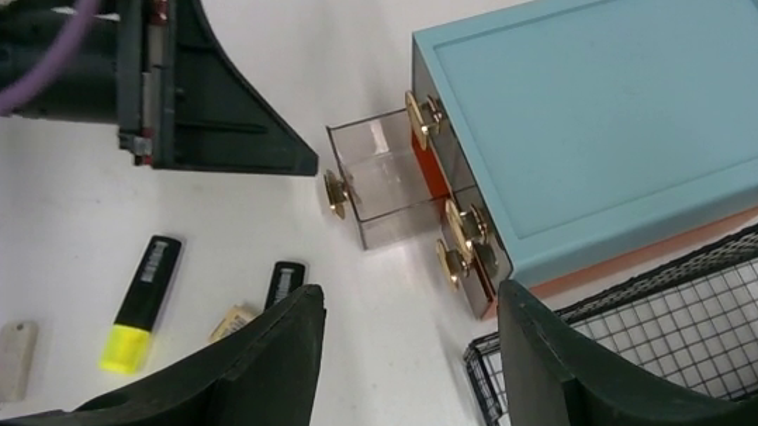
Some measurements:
[request] hmm, the yellow cap near (128, 342)... left of my hand or right?
A: right B: left
[reply] B
[request] Where along the depth axis is the white eraser near (7, 384), counting from the camera?
A: 0.386 meters B: 0.794 meters C: 0.188 meters
[reply] A
[request] Which side of the fingers is the white eraser near (7, 384) on, and how far over?
A: right: 0.291 meters B: left: 0.291 meters
[reply] B
[request] Give the along-axis distance from the fingertip plane to the yellow cap near (128, 342).
A: 0.183 meters B: 0.308 meters C: 0.519 meters D: 0.109 meters
[reply] D
